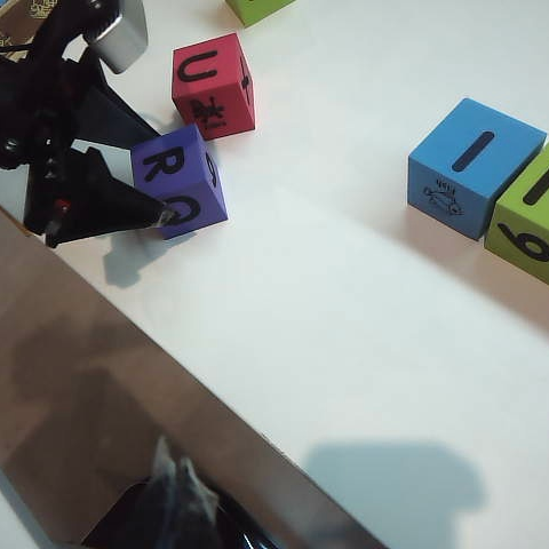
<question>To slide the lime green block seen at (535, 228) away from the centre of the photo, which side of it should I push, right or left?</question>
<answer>left</answer>
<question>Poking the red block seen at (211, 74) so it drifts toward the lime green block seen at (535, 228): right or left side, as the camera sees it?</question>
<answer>left</answer>
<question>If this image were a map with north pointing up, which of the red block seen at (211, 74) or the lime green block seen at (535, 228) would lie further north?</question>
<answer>the red block</answer>
